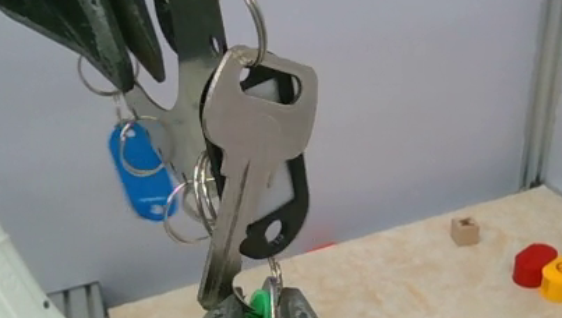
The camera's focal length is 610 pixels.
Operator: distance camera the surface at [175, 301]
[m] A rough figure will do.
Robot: That's 0.79 m.
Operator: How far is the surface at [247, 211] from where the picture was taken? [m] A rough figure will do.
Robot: 0.13 m or so.
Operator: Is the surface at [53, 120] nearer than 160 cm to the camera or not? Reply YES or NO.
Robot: YES
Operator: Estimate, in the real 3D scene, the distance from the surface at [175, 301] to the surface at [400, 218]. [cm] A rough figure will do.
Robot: Approximately 40 cm.
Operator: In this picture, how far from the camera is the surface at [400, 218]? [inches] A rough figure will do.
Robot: Close to 38 in.
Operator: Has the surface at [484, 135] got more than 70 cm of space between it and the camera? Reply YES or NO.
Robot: YES
